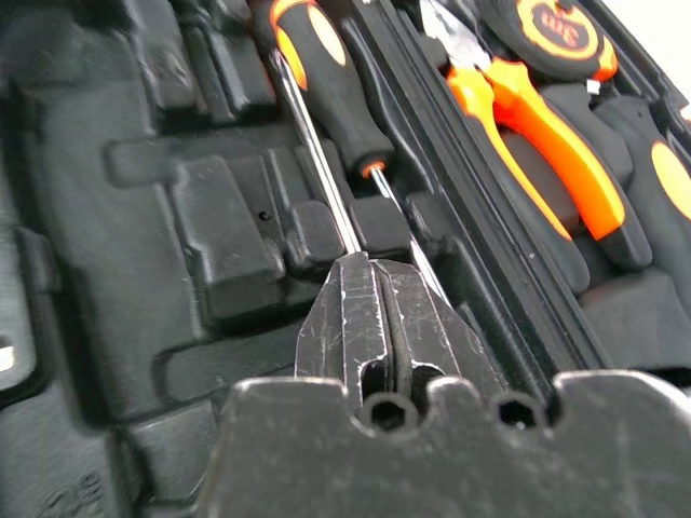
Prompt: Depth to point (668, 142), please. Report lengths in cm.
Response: 18.9 centimetres.

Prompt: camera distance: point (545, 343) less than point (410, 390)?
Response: nope

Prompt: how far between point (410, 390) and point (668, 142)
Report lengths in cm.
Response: I get 19.7 centimetres.

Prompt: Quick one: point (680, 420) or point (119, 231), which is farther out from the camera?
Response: Point (119, 231), by depth.

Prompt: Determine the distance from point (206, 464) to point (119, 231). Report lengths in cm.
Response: approx 7.1 centimetres

